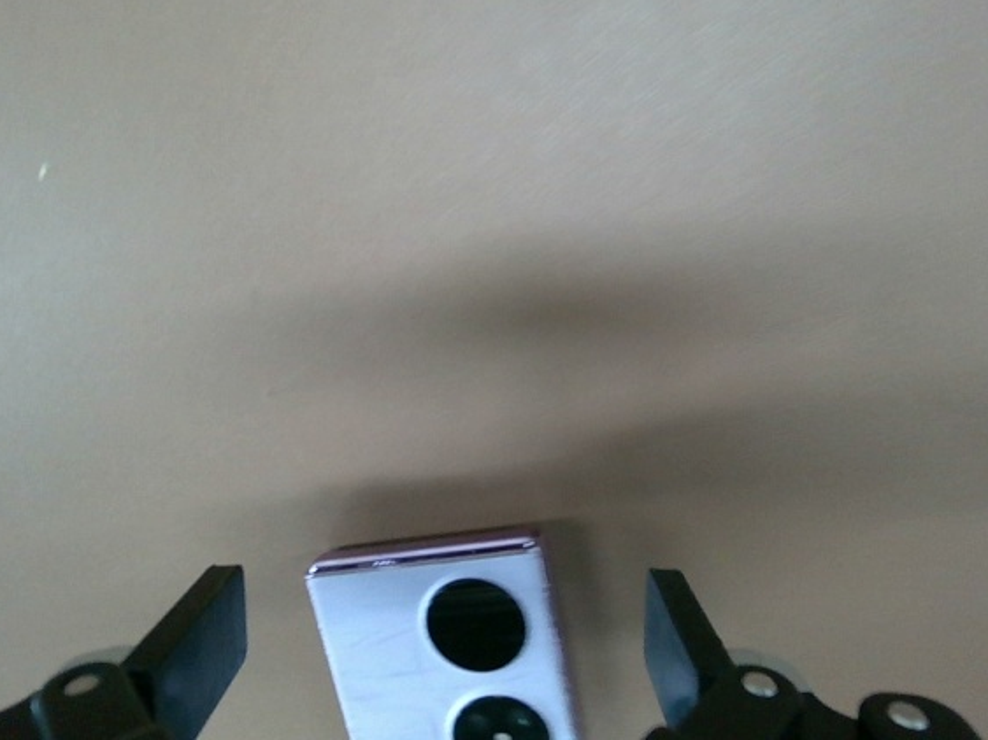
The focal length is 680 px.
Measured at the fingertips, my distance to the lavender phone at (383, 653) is 6.7 centimeters.
